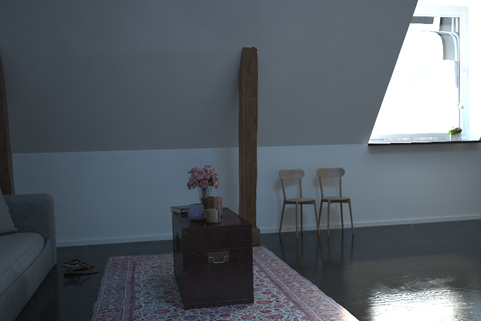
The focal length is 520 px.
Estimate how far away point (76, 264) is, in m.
4.169
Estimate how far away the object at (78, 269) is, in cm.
406.8
